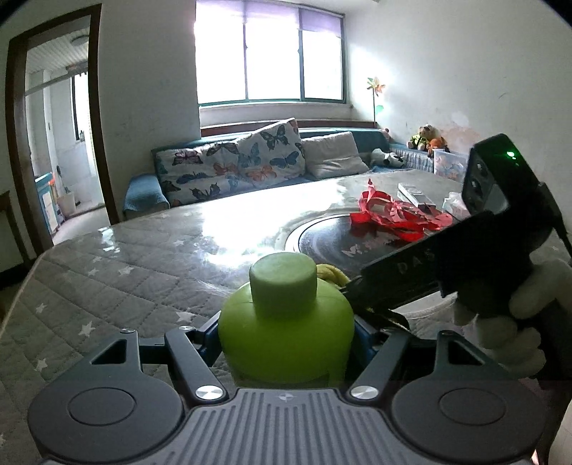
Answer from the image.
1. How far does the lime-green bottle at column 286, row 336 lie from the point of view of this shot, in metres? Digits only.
0.091
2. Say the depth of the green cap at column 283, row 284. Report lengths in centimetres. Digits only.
9.0
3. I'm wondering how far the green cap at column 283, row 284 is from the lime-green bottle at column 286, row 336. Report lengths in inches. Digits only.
0.7
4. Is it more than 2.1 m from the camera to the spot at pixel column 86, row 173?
yep
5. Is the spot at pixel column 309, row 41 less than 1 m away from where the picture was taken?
nope
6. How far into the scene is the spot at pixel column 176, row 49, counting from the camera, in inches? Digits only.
53.5
